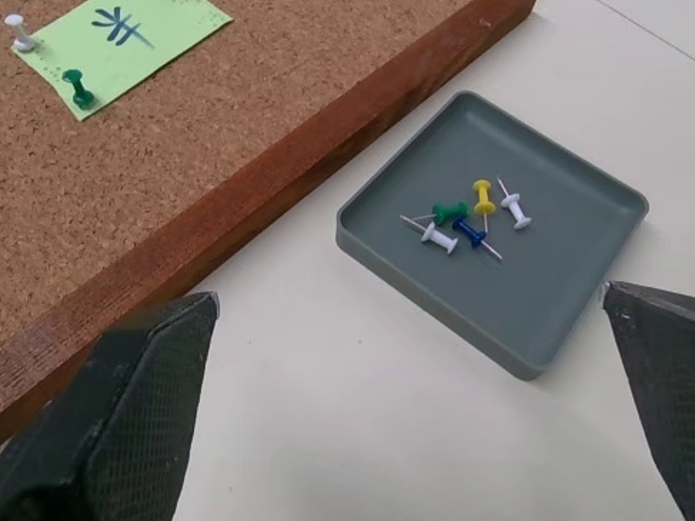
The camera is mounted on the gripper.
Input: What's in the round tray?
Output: Push pins, but the tray is square
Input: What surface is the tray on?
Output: A white tabletop
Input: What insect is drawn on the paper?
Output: Dragonfly
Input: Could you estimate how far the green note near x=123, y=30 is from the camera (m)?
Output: 0.236 metres
